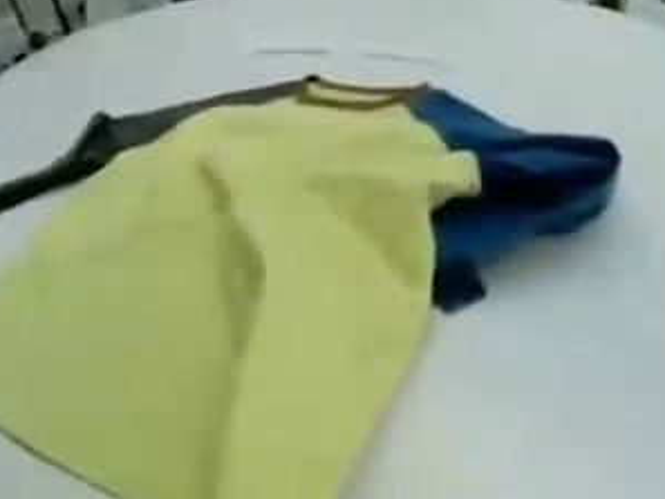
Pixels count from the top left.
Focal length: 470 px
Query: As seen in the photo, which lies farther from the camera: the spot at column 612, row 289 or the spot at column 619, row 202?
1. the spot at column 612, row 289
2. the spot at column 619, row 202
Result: 2.
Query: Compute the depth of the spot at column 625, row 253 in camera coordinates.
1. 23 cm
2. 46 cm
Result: 1.
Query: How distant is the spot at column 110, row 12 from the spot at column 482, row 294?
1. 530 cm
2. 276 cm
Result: 2.
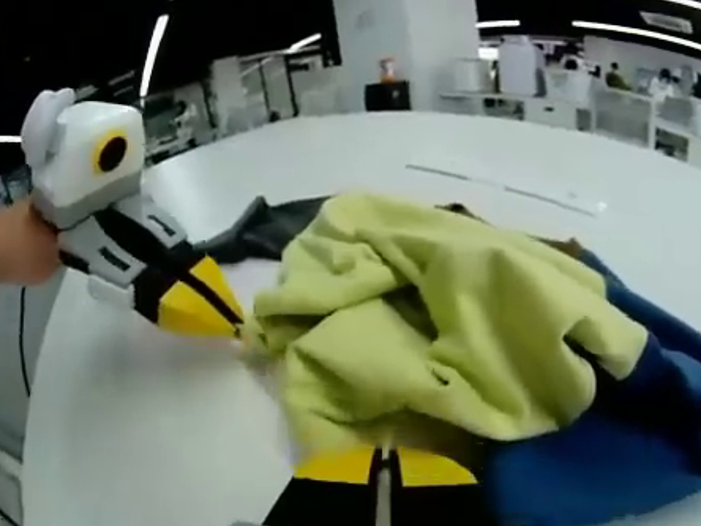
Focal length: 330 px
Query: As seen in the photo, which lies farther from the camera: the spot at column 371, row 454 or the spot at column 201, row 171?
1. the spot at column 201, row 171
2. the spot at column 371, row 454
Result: 1.
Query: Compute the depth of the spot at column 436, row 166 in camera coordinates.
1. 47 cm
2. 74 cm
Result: 1.
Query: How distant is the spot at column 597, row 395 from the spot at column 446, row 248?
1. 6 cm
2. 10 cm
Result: 2.
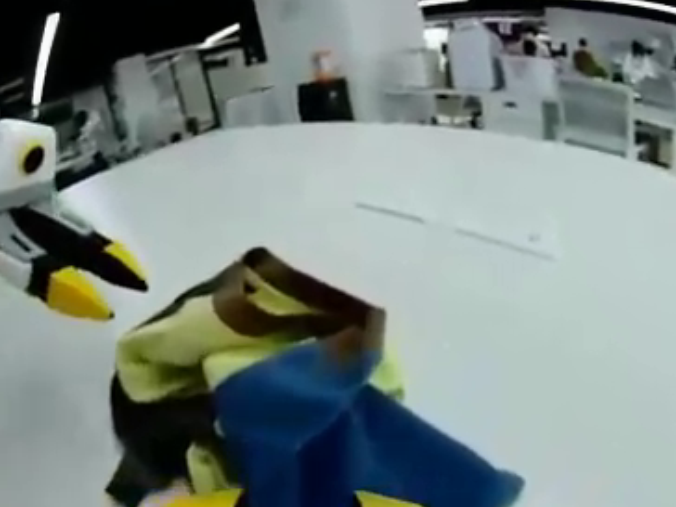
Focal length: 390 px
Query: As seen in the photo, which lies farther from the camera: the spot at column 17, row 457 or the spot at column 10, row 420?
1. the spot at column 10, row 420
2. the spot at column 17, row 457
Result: 1.
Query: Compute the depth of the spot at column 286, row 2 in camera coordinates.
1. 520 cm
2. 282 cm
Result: 2.
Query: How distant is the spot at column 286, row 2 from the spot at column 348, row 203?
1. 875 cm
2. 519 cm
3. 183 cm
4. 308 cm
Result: 4.
